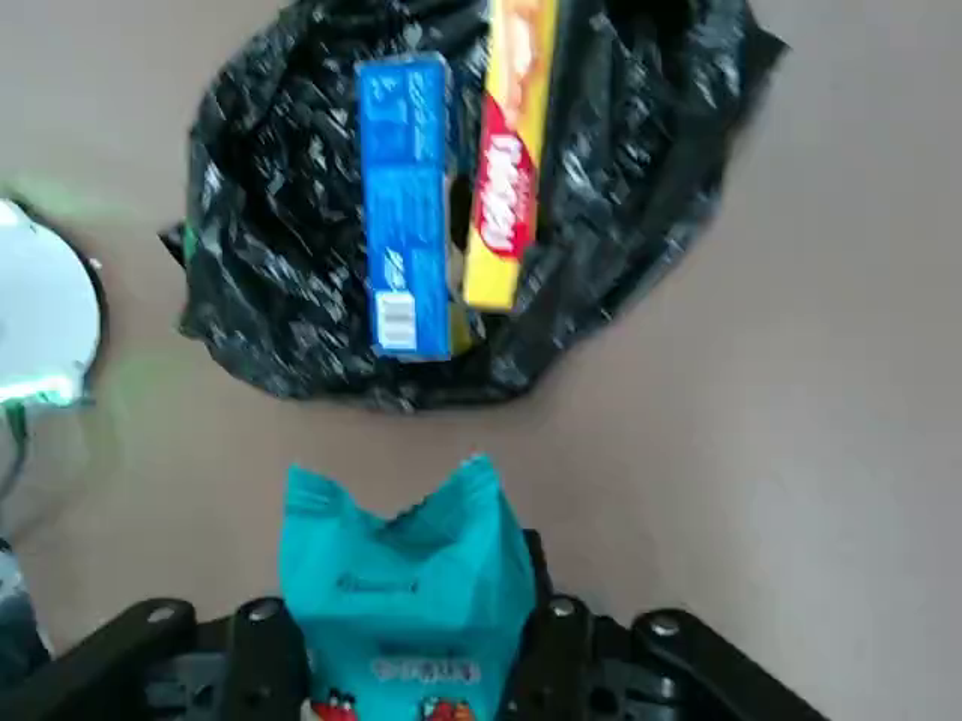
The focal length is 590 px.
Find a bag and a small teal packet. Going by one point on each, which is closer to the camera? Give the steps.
Bag: pixel (656, 81), depth ≈ 28.8 cm
Small teal packet: pixel (412, 604), depth ≈ 9.9 cm
Compare the depths: 9.9 < 28.8
Closer: small teal packet
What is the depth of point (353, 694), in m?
0.102
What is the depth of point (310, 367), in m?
0.408
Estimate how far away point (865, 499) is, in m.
0.371
